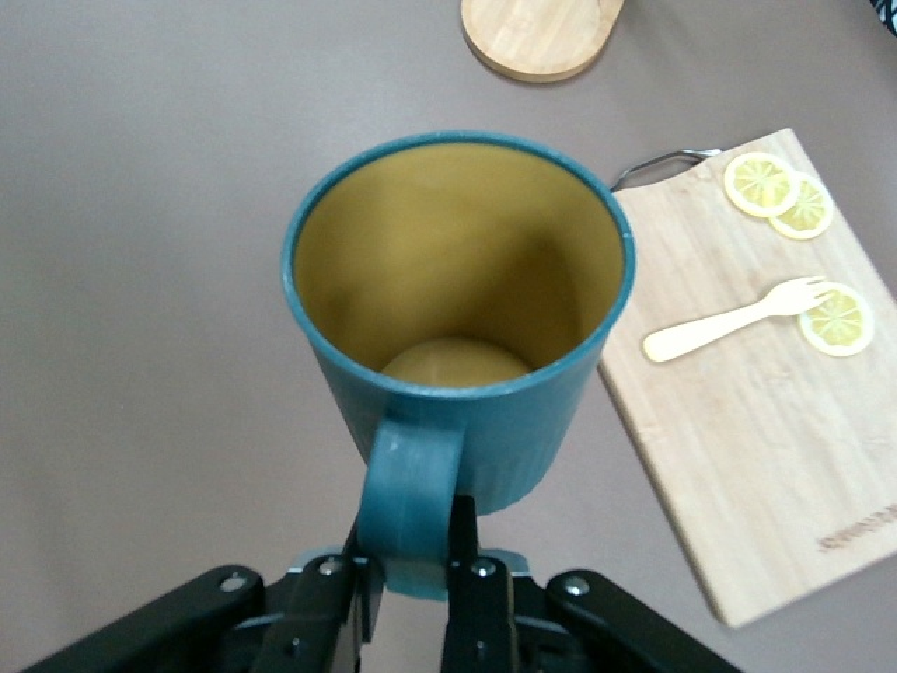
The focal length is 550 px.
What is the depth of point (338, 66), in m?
0.481
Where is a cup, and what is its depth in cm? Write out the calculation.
Position in the image: (459, 262)
Edges: (419, 134), (526, 493)
Size in the image = √((526 - 419)² + (493 - 134)²) = 375 px
Real size ≈ 11.0 cm
Depth = focal length · real size / size in the image = 550 · 11.0 / 375 = 16.1 cm
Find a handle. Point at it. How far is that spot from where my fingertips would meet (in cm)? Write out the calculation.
Where the fingertips would meet: pixel (418, 548), depth ≈ 16.4 cm
Handle: pixel (412, 466), depth ≈ 11.2 cm
Forward = object depth - fingertip depth = 11.2 - 16.4 = -5.2 cm
Right of the fingertips ≈ 0.2 cm
Down from the fingertips ≈ -3.7 cm
Distance = √(forward² + right² + down²) = √((-5.2)² + 0.2² + (-3.7)²) = 6.4 cm
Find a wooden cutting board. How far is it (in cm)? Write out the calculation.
Position in the image: (764, 435)
Edges: (674, 178), (856, 569)
Size in the image = √((856 - 674)² + (569 - 178)²) = 431 px
Real size ≈ 32.3 cm
Depth = focal length · real size / size in the image = 550 · 32.3 / 431 = 41.2 cm
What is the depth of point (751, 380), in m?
0.411
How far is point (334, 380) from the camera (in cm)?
12.3
